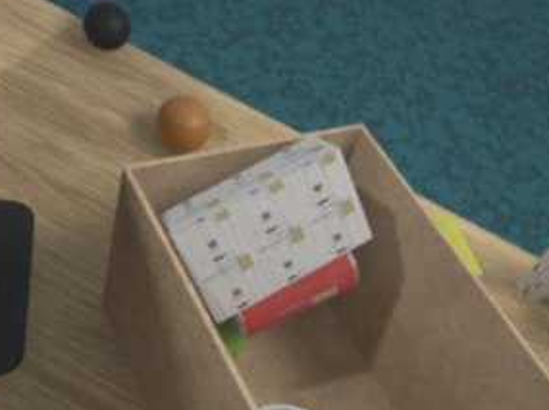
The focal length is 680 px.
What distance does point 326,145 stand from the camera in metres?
0.608

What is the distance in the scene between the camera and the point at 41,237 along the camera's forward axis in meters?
0.771

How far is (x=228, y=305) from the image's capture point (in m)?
0.597

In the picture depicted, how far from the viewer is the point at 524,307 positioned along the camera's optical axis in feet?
3.009

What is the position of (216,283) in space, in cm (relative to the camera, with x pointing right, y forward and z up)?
(-5.0, 58.8, -7.0)

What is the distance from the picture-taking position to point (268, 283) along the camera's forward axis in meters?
0.605

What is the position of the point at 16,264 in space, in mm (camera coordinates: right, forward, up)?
(-276, 728, -65)

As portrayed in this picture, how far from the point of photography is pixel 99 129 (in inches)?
35.74

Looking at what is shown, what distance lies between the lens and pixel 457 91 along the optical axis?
105.56 inches

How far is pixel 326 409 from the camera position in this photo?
2.375 ft

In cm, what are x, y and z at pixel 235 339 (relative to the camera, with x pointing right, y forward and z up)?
(-3.9, 67.6, -13.7)

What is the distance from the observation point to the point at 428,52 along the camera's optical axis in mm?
2802
